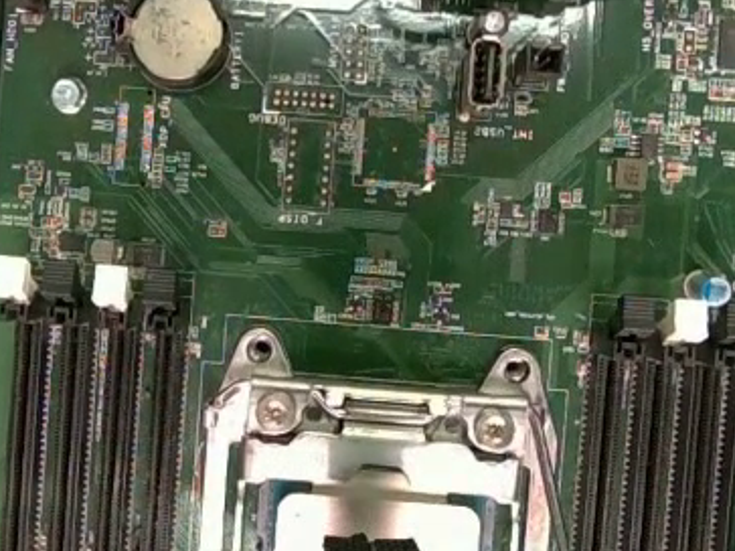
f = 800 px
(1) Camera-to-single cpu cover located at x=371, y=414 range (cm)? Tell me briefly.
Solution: 17.0cm, roughly.
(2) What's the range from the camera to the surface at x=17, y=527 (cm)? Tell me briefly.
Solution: I'd say 17.2cm.
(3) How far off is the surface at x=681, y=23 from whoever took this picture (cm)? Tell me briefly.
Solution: Roughly 17.7cm from the viewpoint.
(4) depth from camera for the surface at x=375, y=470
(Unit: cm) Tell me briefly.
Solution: 17.0cm.
